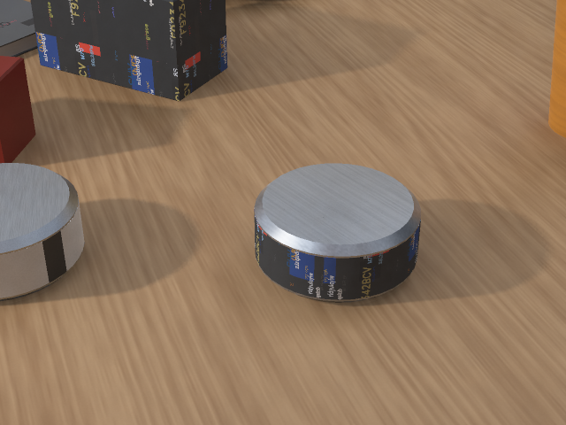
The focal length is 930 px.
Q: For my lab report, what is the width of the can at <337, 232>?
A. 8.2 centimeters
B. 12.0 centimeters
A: A.
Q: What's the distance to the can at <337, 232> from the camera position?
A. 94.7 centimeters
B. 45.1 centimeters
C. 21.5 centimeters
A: B.
